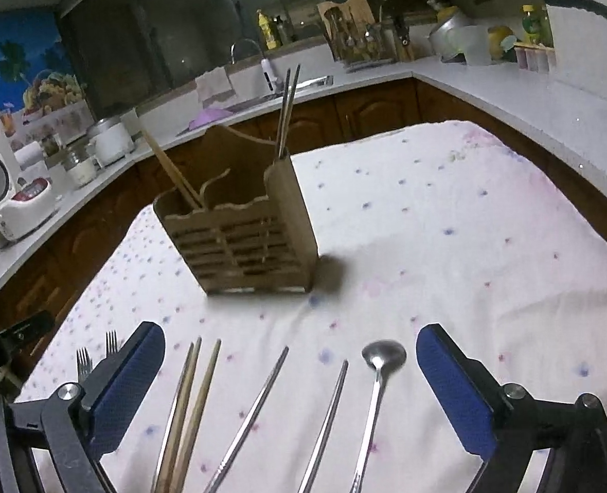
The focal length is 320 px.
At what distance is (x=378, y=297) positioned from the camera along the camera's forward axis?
30.0 cm

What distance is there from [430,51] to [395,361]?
179.9 centimetres

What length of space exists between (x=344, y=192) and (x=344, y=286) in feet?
0.682

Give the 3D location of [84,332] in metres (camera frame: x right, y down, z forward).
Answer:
(-0.331, 0.136, 0.385)

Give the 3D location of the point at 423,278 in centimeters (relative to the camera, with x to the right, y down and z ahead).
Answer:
(11.9, 3.3, 29.8)

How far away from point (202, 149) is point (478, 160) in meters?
0.411

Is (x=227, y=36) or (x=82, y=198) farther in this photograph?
(x=227, y=36)

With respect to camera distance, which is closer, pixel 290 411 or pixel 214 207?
pixel 290 411

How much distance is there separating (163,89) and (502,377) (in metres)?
2.340

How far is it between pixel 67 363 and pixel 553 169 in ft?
2.538

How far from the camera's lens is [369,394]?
22.0 centimetres

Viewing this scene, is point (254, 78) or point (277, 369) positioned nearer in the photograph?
point (277, 369)

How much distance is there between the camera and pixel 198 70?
1.784 meters

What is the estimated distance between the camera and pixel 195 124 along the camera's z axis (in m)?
1.484

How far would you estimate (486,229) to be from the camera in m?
0.319

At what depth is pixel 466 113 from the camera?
68.6cm

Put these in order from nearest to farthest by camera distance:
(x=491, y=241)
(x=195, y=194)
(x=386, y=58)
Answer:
1. (x=491, y=241)
2. (x=195, y=194)
3. (x=386, y=58)

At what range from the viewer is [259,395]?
9.76 inches

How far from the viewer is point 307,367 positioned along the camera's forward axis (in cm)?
25.8

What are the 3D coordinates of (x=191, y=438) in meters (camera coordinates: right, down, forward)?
(-0.092, 0.163, 0.219)

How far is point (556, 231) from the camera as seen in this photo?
273mm

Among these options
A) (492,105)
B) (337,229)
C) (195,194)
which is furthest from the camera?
(492,105)

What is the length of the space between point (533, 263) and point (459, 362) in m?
0.254
